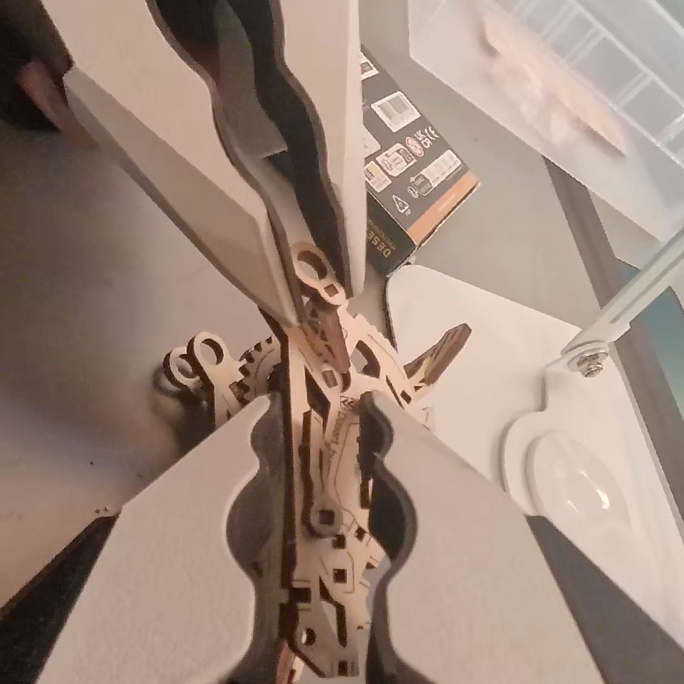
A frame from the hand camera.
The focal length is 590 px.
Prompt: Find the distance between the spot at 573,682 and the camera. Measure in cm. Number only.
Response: 6

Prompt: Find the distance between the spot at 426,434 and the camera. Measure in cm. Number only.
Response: 11

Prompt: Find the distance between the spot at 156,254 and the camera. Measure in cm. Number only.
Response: 21

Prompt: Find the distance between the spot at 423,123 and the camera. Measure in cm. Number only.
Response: 33

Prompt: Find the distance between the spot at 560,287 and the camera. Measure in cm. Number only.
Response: 37

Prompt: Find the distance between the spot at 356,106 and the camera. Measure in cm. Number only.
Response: 15

